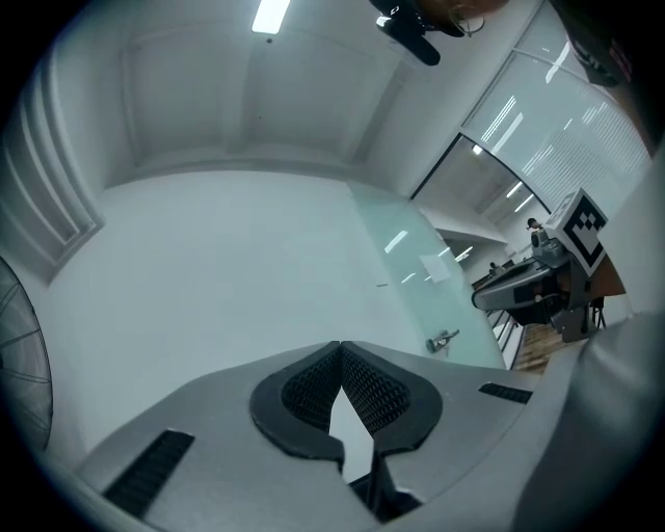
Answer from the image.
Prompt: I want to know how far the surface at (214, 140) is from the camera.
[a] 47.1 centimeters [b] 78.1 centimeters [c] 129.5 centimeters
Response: [c]

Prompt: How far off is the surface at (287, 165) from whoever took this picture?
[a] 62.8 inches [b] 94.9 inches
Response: [a]

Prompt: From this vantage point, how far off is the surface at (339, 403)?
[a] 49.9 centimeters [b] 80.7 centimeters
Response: [a]

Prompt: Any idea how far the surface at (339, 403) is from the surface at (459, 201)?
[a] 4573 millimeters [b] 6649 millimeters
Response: [a]

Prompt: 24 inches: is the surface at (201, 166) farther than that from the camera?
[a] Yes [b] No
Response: [a]

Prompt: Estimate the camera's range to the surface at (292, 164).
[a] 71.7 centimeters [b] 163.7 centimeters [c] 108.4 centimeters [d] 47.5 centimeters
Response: [b]

